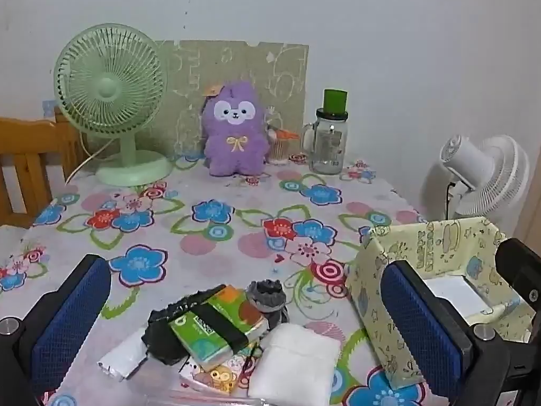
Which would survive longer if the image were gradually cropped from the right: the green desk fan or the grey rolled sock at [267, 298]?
the green desk fan

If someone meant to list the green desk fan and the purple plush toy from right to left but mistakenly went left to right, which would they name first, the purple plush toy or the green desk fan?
the green desk fan

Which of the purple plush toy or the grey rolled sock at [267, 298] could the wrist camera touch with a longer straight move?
the purple plush toy

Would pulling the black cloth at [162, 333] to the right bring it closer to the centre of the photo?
yes

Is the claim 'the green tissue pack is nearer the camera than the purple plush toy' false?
no

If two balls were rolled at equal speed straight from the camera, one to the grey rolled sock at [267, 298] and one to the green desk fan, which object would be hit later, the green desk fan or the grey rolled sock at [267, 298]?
the green desk fan

